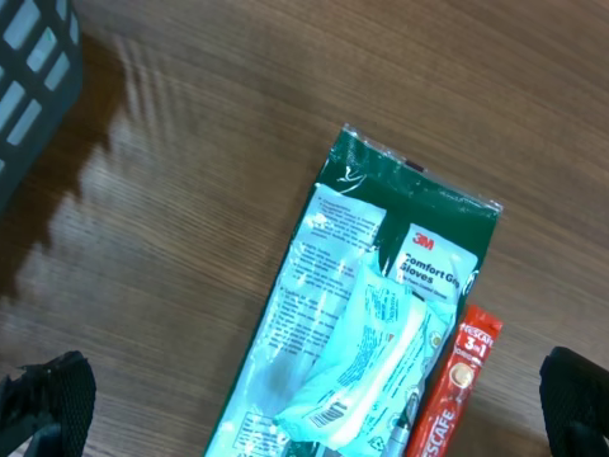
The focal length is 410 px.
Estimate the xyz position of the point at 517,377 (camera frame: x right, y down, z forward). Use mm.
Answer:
(164, 115, 306)

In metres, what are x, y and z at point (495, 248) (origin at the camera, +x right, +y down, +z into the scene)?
(0.152, 0.016, 0.319)

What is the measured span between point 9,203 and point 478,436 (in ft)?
1.186

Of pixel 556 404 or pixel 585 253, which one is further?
pixel 585 253

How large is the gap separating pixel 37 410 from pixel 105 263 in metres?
0.219

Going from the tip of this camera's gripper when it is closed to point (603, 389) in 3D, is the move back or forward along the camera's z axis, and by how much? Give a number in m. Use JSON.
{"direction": "back", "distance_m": 0.023}

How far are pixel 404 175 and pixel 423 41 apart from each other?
124mm

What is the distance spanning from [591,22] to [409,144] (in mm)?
226

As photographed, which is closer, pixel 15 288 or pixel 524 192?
pixel 15 288

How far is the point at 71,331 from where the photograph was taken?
0.878 ft

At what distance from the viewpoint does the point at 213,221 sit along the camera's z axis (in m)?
0.290

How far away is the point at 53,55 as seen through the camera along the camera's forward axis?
0.228m

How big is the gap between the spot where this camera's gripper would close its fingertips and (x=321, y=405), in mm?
161

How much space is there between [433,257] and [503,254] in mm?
71

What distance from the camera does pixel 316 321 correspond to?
0.903 ft

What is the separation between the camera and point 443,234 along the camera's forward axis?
0.970 ft

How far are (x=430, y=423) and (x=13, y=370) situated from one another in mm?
272

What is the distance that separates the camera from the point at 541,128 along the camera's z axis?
341 mm

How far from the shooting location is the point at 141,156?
0.289m

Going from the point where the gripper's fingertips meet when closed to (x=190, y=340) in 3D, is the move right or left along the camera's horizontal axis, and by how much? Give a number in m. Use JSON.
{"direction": "left", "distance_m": 0.079}

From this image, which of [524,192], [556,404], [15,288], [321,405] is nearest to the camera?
[556,404]

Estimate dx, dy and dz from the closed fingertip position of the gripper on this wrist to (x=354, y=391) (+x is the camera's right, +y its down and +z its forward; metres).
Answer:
(0.025, 0.062, 0.146)

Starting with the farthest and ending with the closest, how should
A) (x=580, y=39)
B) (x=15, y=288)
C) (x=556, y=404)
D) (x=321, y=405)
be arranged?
1. (x=580, y=39)
2. (x=15, y=288)
3. (x=321, y=405)
4. (x=556, y=404)

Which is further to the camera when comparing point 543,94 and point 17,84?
point 543,94

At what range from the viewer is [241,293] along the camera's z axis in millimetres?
286

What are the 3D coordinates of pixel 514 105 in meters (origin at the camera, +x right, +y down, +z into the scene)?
(0.179, -0.104, 0.340)

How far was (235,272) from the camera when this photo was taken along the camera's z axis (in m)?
0.287
